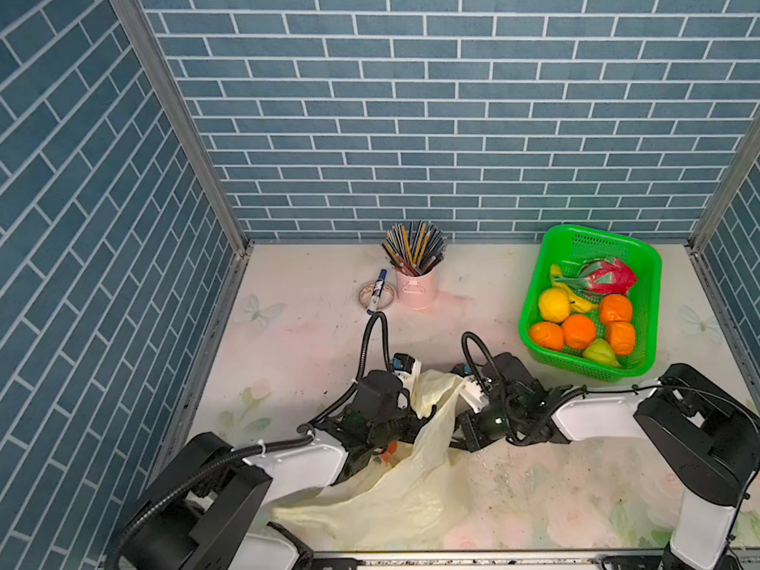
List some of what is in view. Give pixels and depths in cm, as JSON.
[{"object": "red dragon fruit", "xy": [603, 276], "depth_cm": 106.5}, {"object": "bundle of coloured pencils", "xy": [415, 249], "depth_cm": 105.6}]
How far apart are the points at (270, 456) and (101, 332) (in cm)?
45.8
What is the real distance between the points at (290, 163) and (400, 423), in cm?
65.3
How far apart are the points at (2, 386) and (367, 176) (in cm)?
74.0
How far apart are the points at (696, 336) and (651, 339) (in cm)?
20.7
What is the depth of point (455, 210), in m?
1.203
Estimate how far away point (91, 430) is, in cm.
74.9
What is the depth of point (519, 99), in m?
0.971
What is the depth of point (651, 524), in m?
0.819
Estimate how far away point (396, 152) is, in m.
1.071
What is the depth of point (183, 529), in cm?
44.1
